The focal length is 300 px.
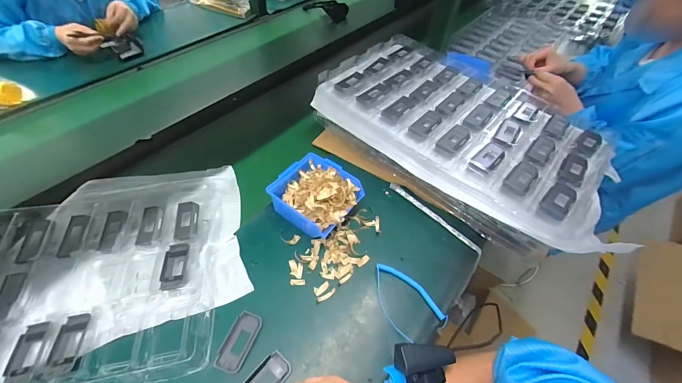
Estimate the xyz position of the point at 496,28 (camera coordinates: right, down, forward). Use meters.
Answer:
(0.592, -0.619, 1.130)

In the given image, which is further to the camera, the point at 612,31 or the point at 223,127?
the point at 612,31

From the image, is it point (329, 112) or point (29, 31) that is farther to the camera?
point (29, 31)

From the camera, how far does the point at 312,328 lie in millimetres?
435

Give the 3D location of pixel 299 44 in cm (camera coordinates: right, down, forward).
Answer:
(-15.5, -55.6, 111.7)

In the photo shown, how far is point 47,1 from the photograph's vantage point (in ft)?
2.771

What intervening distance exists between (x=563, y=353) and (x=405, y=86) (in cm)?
50.2

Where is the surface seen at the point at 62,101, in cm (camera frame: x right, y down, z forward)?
(-70.7, -22.9, 75.4)

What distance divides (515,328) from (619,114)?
648mm

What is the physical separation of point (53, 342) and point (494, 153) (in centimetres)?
70.5

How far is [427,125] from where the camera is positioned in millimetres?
544

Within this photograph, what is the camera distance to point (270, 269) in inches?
19.04

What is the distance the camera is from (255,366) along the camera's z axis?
40.1cm

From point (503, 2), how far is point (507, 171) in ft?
3.912

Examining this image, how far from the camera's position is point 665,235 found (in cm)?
161.8

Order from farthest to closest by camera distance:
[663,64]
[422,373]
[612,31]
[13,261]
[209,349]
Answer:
[612,31], [663,64], [13,261], [209,349], [422,373]

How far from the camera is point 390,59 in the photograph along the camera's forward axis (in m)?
0.678

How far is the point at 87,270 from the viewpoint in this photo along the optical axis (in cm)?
47.6

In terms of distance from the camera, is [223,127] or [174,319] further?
[223,127]

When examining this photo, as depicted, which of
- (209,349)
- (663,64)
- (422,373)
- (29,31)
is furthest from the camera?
(29,31)

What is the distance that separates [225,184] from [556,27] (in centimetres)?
135.8

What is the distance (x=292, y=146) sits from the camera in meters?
0.686

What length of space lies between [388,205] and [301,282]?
225mm
